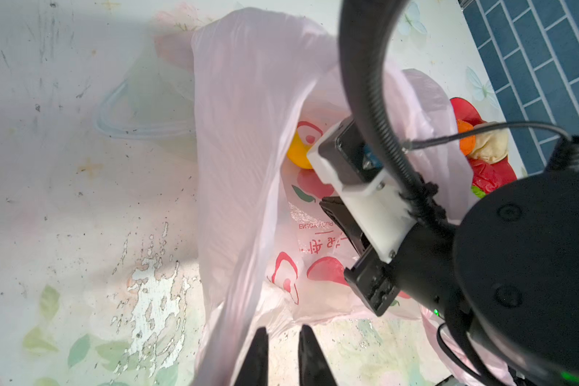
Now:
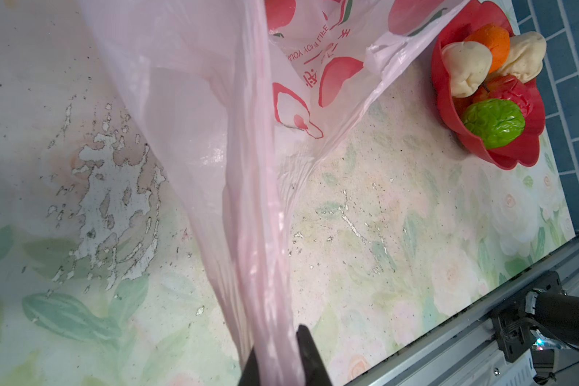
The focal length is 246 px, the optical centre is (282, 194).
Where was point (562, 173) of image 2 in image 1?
hidden
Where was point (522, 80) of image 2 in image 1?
[492, 161]
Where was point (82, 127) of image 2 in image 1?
[134, 255]
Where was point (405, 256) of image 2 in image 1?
[390, 329]
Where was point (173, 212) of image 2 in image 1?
[195, 312]
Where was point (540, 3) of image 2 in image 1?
[515, 73]
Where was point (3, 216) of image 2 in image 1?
[84, 327]
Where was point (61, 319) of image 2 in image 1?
out of view
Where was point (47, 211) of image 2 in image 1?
[111, 320]
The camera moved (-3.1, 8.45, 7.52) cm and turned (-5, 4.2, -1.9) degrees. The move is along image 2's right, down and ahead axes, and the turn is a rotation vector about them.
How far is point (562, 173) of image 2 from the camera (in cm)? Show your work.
Match in image 1: hidden, so can't triangulate
Depth ≈ 56.8 cm
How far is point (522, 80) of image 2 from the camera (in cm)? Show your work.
Match in image 1: (492, 161)
Lens distortion: small, but non-square pixels can throw off triangulation
Depth ≈ 38.7 cm
